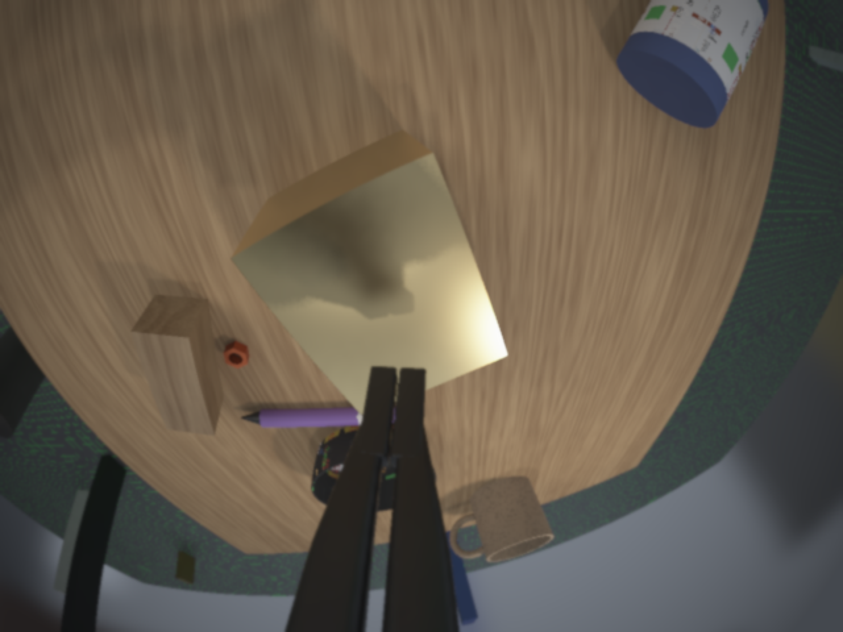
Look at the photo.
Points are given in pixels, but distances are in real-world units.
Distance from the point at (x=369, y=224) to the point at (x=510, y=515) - 38.7 centimeters
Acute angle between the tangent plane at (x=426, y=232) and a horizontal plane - 0°
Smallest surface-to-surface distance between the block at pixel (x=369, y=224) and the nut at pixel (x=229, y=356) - 7.0 centimeters
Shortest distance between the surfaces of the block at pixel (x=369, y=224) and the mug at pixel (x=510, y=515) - 29.8 centimeters
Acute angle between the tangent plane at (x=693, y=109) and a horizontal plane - 90°
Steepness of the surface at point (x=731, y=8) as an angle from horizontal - 25°
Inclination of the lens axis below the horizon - 52°
